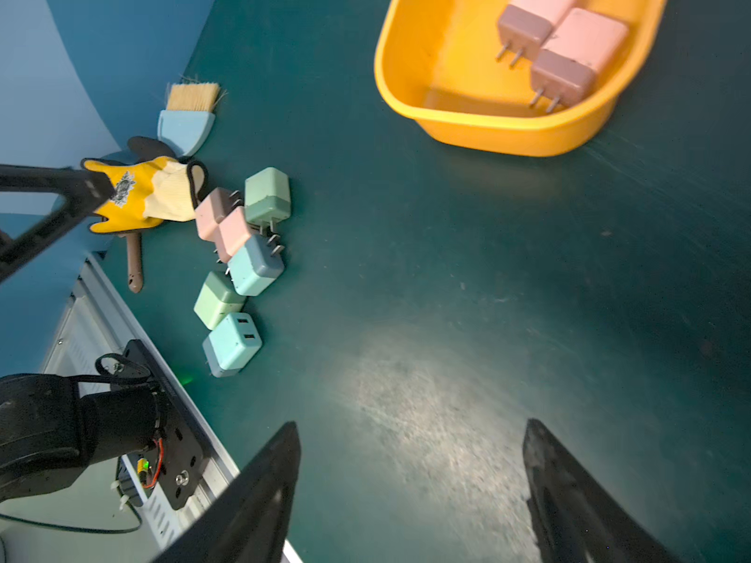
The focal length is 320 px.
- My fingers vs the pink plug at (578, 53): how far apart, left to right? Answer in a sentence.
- The side offset from the fingertips to the pink plug at (578, 53) works out to 10.5cm right.
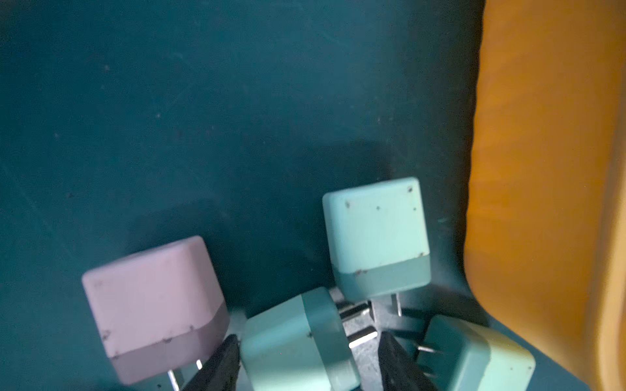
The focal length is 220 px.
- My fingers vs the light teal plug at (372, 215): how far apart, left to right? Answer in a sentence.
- The side offset from the fingertips to the light teal plug at (372, 215) works out to 2.6cm right.
